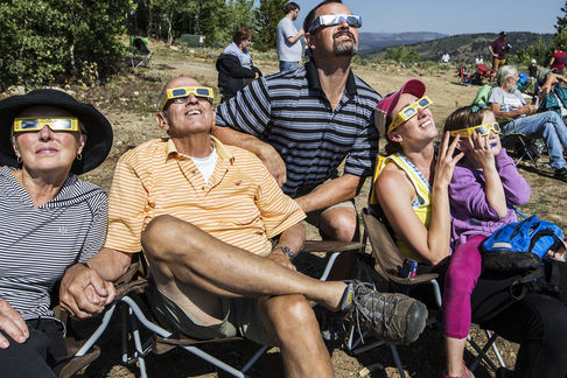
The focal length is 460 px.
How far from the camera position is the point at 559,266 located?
244cm

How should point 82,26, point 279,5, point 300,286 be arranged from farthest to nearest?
1. point 279,5
2. point 82,26
3. point 300,286

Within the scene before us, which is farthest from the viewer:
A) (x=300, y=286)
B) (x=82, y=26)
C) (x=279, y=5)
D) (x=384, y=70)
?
(x=279, y=5)

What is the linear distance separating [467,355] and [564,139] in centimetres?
517

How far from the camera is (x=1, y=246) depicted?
7.08 feet

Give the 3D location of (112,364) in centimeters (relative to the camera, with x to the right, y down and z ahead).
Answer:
(-103, 106, 287)

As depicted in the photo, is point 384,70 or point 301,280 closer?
point 301,280

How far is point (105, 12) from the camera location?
1004 centimetres

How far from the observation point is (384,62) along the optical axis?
79.5 ft

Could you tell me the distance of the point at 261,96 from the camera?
10.8 ft

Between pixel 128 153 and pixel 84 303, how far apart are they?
2.93 feet

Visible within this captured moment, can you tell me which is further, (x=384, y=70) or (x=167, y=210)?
(x=384, y=70)

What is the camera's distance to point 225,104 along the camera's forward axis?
3.43 m

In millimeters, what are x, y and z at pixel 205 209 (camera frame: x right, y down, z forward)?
(-423, 110, 2546)

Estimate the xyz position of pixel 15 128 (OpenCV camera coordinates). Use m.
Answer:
(-1.29, -0.29, 2.25)

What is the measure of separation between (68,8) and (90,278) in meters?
9.24

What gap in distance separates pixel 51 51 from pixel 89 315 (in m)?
9.13

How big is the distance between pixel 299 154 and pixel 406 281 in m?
1.31

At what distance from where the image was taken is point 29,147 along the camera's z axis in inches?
88.9

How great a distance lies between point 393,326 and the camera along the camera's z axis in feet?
6.55

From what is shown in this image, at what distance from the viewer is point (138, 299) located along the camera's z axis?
9.42 ft

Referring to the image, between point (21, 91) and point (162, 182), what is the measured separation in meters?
8.53
